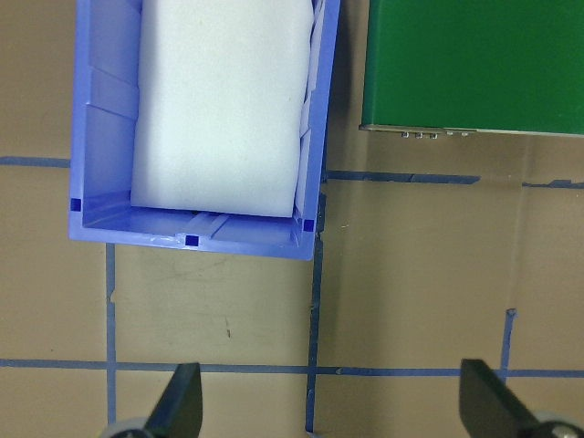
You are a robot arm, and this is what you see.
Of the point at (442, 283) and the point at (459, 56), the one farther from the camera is the point at (442, 283).
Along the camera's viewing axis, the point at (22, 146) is 47.6 cm out.
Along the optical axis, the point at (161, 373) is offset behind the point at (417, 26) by 12.1 cm.
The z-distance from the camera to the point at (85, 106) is 34.7 cm.
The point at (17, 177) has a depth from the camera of 48.1 cm.
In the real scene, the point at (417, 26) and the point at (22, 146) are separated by 44.3 cm, point to point.
